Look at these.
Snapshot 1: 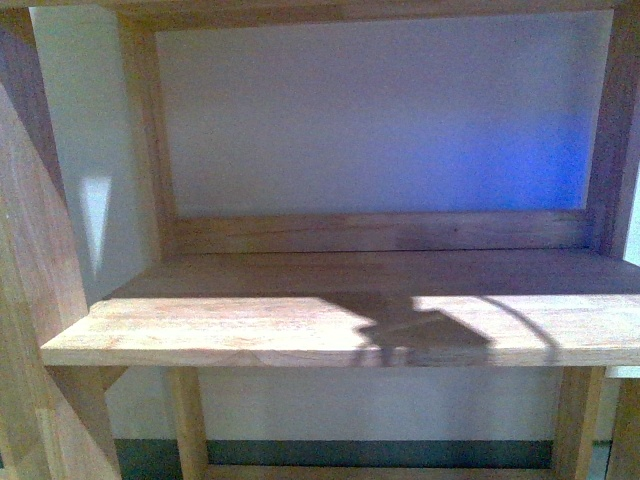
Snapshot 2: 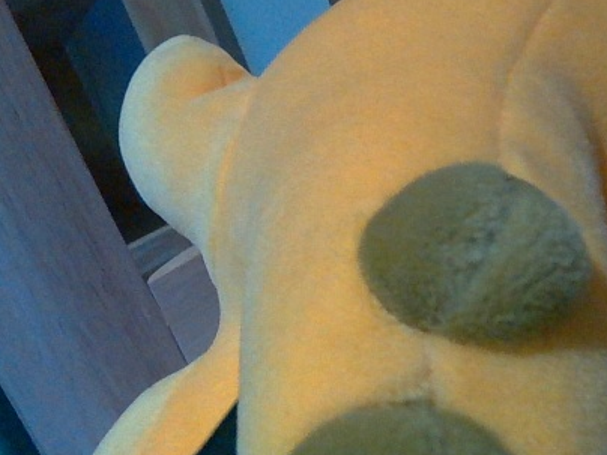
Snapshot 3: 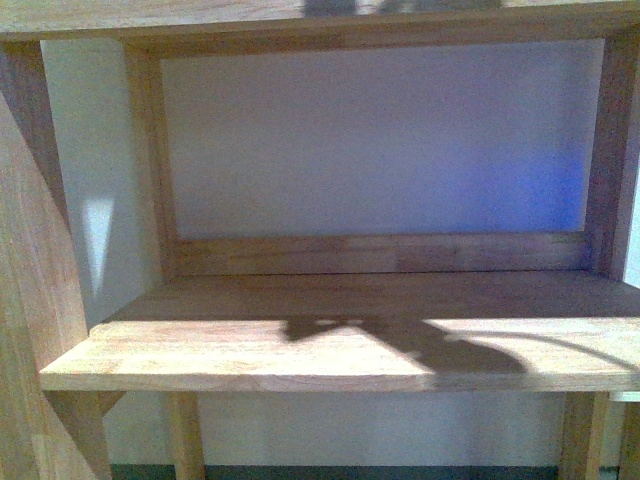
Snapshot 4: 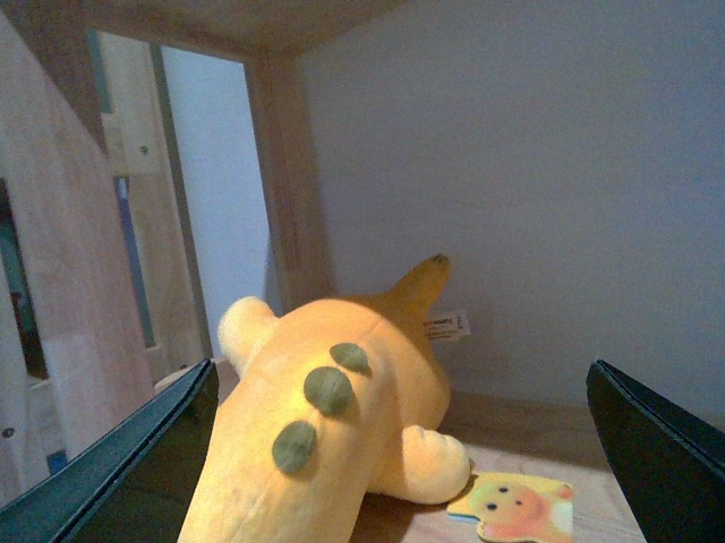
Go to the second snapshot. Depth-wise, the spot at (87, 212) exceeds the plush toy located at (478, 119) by 199 mm.
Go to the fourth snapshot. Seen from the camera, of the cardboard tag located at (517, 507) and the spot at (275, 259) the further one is the spot at (275, 259).
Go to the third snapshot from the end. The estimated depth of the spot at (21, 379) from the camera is 264 mm.
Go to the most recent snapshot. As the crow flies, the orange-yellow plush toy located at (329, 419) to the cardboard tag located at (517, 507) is 147 mm.
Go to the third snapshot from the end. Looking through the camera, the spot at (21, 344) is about 264 mm away.
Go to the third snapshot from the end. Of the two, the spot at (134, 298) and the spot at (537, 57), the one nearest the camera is the spot at (537, 57).
